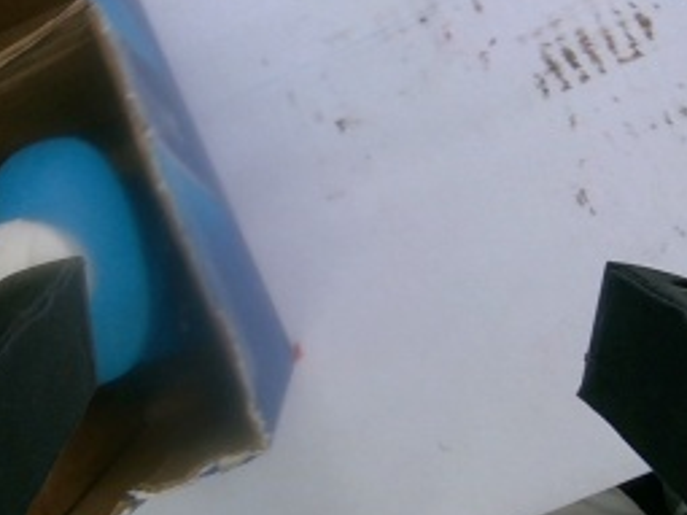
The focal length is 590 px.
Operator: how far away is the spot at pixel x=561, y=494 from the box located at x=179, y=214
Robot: About 29.5 centimeters, straight-line.
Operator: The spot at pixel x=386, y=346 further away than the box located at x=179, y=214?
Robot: Yes.
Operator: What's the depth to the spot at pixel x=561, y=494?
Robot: Depth: 35.5 centimeters.
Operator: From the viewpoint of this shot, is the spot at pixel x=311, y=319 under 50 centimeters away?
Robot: Yes.
